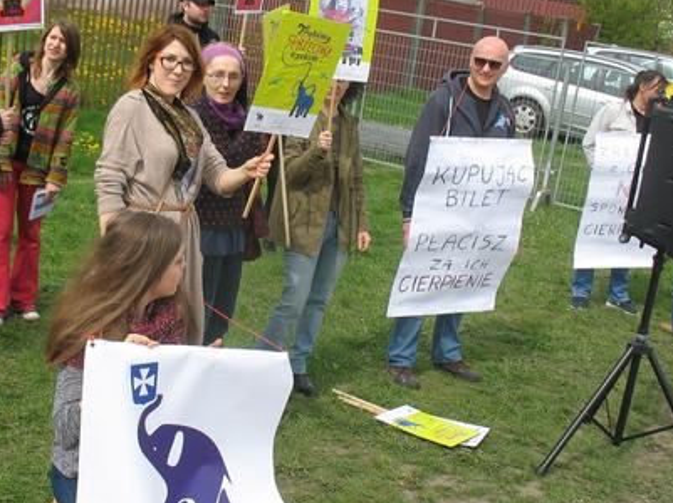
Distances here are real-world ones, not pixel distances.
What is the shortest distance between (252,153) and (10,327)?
2.15 meters

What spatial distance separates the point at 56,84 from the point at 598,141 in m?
4.40

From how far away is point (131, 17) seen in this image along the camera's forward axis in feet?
44.8

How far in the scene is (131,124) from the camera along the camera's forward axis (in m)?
4.70

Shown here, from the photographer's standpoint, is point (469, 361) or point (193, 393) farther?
point (469, 361)

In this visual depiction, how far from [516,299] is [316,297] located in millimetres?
3438

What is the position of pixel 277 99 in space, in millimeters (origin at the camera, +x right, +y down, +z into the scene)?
(-280, -722, 5239)

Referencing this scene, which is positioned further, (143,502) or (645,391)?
(645,391)

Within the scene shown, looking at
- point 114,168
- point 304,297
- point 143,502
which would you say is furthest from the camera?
point 304,297

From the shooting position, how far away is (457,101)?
6675 mm

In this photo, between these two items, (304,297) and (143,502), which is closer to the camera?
(143,502)

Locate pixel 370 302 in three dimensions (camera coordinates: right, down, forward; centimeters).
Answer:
(26, 39, 847)

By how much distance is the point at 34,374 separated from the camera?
19.6ft

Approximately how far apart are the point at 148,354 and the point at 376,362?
4.21m

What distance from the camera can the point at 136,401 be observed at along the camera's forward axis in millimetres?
3047

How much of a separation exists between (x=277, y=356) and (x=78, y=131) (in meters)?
9.23

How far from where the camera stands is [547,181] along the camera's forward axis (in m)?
13.6

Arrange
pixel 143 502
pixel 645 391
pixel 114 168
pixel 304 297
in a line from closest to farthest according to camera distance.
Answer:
1. pixel 143 502
2. pixel 114 168
3. pixel 304 297
4. pixel 645 391

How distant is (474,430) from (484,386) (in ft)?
2.92

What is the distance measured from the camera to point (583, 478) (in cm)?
590

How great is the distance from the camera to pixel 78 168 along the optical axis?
36.2 ft

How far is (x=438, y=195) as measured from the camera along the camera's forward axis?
6689mm

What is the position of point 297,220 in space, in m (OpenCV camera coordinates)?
(-0.21, -0.17, 6.01)
